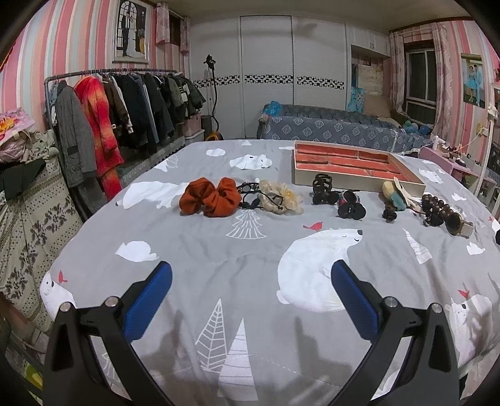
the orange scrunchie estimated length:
95 mm
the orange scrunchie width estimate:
55 mm
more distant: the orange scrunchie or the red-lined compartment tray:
the red-lined compartment tray
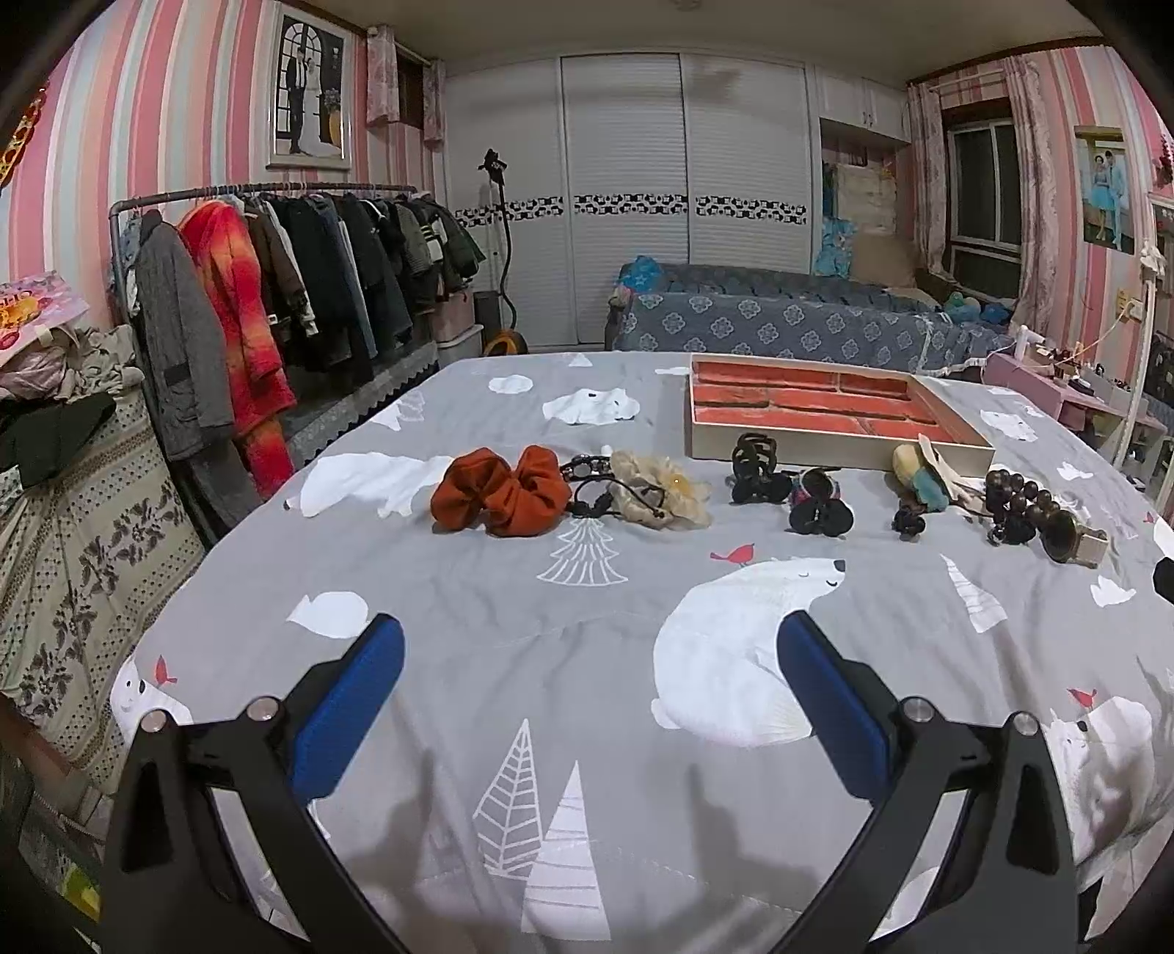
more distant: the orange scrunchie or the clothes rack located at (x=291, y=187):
the clothes rack
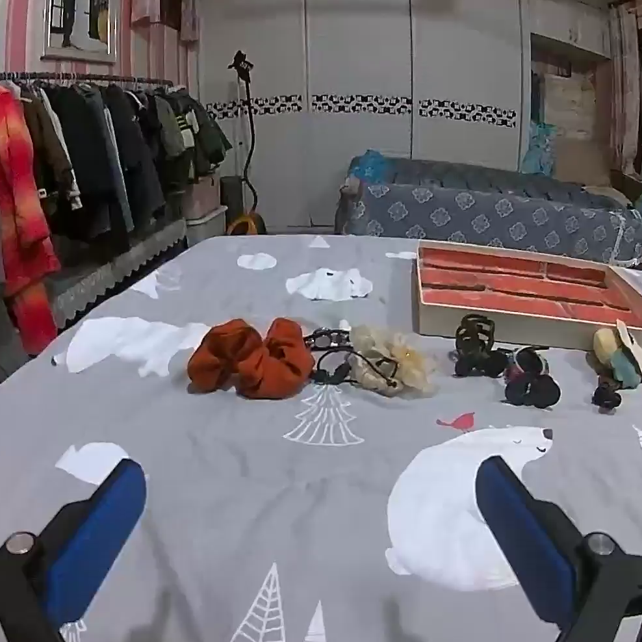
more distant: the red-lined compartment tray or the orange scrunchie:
the red-lined compartment tray
